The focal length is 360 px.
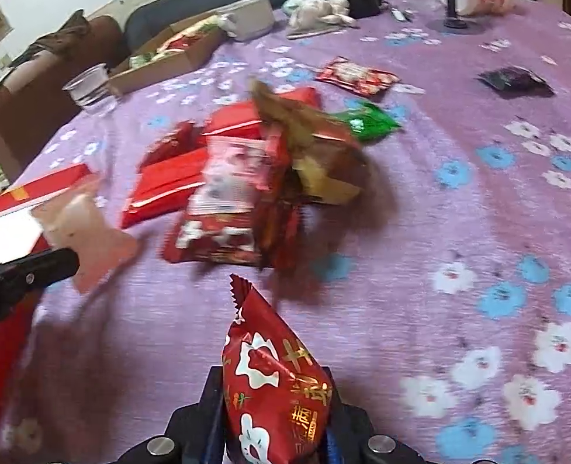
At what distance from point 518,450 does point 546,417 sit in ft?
0.06

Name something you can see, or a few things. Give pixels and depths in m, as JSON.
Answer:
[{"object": "red flowered snack packet", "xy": [278, 397], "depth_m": 0.083}, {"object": "table", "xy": [520, 209], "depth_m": 0.165}]

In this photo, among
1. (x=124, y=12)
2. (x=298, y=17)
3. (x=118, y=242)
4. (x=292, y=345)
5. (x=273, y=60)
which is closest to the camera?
(x=292, y=345)

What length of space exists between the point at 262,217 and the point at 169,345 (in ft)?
0.26

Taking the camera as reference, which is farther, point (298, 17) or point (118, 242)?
point (298, 17)

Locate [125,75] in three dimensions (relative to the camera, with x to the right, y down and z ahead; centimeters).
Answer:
(-25.5, -26.8, 51.2)

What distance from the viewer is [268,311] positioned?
0.11 meters

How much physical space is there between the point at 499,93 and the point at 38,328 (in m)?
0.41

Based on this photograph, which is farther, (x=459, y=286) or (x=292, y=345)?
(x=459, y=286)

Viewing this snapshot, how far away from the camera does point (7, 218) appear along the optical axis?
343mm

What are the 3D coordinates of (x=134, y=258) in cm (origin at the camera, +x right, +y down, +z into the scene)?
(-10.0, 1.6, 22.3)

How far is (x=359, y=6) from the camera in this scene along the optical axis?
1.553 feet

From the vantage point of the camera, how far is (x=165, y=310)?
7.26 inches

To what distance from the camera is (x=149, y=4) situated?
1454 millimetres

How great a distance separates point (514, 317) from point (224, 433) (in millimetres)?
123

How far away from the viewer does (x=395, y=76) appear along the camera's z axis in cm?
29.1

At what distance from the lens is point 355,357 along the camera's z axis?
0.452 feet

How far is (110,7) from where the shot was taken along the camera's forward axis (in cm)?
155.1
